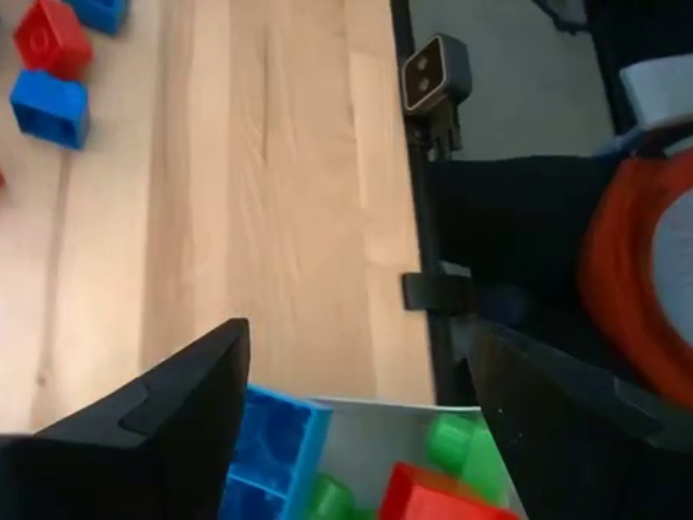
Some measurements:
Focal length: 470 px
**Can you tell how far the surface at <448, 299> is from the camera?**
about 32.5 centimeters

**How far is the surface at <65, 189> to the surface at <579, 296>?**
about 73.7 centimeters

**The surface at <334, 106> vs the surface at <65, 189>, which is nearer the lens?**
the surface at <65, 189>

